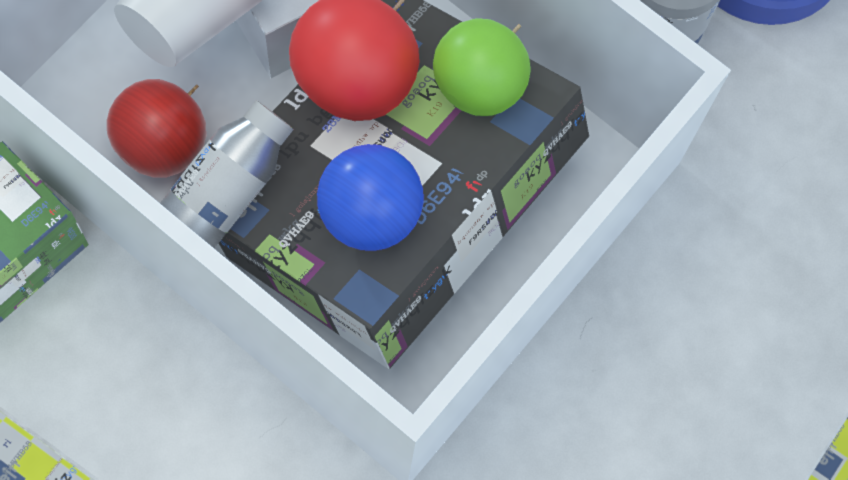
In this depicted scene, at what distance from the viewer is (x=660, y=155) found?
1.01m

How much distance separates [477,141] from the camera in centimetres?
107.3

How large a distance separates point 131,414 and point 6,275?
12.6 cm

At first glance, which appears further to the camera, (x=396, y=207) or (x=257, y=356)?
(x=257, y=356)

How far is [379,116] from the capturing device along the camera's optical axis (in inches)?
42.30

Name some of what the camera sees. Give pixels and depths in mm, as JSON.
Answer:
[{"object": "bottle", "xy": [228, 173], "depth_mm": 1037}]

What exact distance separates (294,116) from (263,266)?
105mm

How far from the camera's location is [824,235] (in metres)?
1.17

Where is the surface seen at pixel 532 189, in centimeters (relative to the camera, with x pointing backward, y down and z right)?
(-109.9, -3.3, 7.1)

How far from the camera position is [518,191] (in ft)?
3.56

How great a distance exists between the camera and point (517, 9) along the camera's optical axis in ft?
3.74

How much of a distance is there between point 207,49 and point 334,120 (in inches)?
5.59

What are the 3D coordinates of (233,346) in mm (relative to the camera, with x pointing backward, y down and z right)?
(-1132, 72, -129)

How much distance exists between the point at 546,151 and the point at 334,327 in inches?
7.03

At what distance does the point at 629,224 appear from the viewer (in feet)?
3.83

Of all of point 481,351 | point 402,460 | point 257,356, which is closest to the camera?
point 481,351

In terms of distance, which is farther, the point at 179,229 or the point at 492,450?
the point at 492,450

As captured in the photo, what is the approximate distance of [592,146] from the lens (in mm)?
1181
